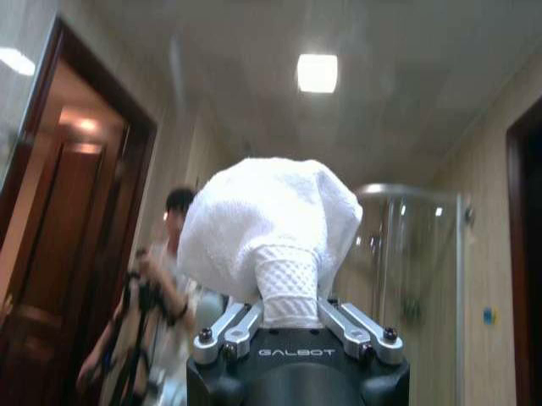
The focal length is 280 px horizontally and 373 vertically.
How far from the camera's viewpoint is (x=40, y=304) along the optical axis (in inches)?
67.29

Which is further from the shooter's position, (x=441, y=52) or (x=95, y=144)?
(x=95, y=144)

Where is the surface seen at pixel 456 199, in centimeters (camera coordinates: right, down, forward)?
(121.3, -1.7, 185.9)

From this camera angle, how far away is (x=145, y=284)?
1.375 m

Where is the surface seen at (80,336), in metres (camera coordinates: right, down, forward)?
(-1.198, 0.613, 1.654)

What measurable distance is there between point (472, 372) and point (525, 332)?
1.466ft

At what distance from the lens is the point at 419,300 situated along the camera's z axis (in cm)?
236.5

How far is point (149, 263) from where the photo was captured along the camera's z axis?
1.212 metres

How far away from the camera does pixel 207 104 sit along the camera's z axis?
2081mm

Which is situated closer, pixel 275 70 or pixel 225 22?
pixel 225 22

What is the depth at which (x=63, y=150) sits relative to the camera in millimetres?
1945

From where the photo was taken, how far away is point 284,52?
1575 mm

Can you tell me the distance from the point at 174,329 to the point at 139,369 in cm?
23.6

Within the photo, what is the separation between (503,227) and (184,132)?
6.516ft

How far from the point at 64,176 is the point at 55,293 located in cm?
60.2

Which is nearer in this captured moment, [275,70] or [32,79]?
[32,79]

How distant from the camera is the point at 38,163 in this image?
6.333 ft
